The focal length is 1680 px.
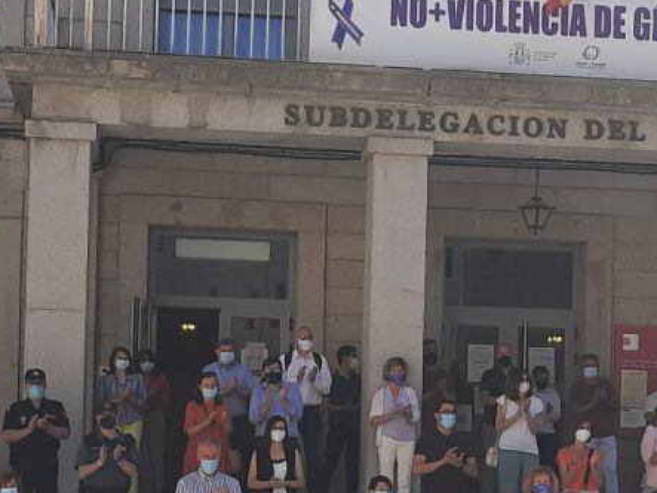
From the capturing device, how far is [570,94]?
16536 millimetres

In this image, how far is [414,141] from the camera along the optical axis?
1651 centimetres

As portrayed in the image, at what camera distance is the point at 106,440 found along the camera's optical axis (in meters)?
14.3

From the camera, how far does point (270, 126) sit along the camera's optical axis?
54.0ft

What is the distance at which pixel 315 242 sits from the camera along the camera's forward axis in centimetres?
1926

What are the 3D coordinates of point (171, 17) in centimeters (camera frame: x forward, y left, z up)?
(1883, 173, 253)

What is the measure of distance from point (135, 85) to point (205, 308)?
3.87m

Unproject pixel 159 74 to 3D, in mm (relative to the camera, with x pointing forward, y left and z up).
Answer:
(16225, 1605, 1632)

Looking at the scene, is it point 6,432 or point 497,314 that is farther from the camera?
point 497,314

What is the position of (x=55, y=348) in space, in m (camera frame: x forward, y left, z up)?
(15.94, 2.55, -0.96)

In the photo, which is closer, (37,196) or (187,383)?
(37,196)

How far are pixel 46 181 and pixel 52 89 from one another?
34.7 inches

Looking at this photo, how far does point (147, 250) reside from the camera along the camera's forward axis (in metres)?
19.2

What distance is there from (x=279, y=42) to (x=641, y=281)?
503 centimetres

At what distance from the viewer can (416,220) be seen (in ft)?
54.1

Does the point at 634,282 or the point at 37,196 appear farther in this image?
the point at 634,282

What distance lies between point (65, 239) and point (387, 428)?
353 cm

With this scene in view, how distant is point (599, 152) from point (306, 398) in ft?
12.7

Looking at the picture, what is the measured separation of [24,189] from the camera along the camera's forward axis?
62.3 feet

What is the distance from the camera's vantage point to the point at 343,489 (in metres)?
18.4

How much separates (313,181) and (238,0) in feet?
8.10
